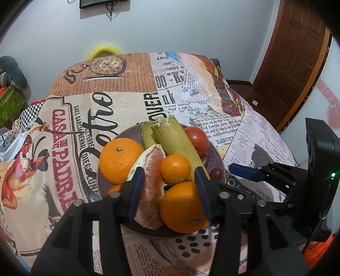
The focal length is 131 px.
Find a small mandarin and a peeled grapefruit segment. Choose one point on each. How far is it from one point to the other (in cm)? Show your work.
Small mandarin: pixel (175, 169), depth ≈ 13.3 cm
Peeled grapefruit segment: pixel (151, 187), depth ≈ 13.2 cm
Gap across the image ≈ 3.3 cm
Depth gap = 13.3 - 13.2 = 0.1 cm
Straight-line distance = √(gap across the image² + depth gap²) = √(3.3² + 0.1²) = 3.3 cm
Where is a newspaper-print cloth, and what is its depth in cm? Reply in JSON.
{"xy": [110, 106], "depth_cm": 29.8}
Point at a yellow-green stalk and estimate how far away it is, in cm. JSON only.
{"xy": [176, 142], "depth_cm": 16.0}
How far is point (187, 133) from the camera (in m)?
0.19
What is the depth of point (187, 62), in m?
0.41
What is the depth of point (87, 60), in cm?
35.2
